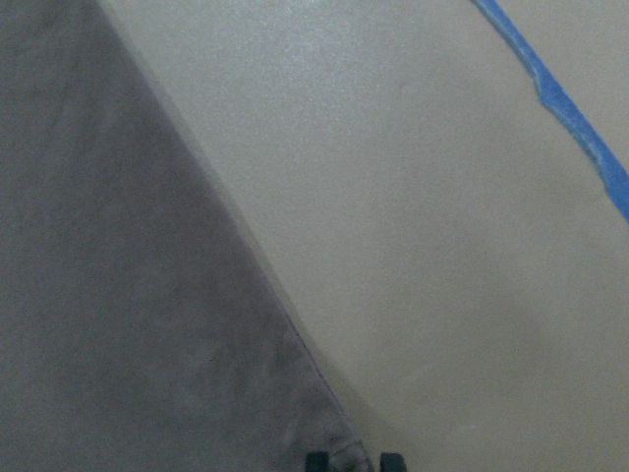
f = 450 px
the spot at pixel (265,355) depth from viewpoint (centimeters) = 17
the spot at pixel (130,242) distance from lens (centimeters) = 19
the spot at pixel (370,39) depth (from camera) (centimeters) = 18
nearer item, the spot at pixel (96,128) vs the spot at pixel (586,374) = spot at pixel (586,374)
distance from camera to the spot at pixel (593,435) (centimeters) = 15
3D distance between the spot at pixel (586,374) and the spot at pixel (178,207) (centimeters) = 16
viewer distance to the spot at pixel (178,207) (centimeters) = 19
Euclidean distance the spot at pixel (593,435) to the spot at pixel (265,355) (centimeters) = 11
